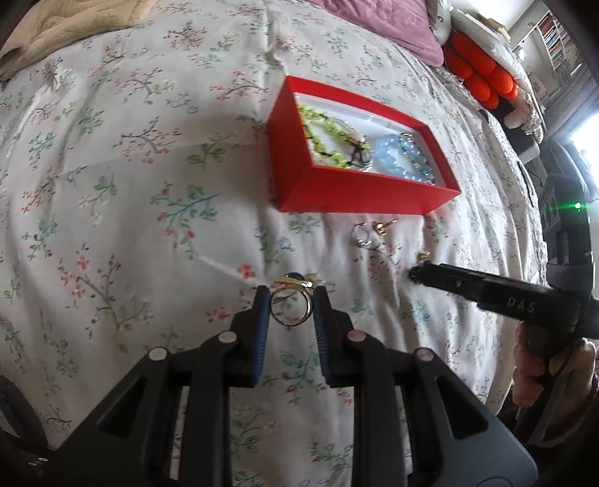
depth check: the point at (264, 214) vs the point at (205, 54), which is farther
Answer: point at (205, 54)
What's the camera's distance to the point at (243, 203)? (in inches) Digits only.
Answer: 6.1
Camera-to-point at (307, 343) range? (in inches) Digits only.
Answer: 5.5
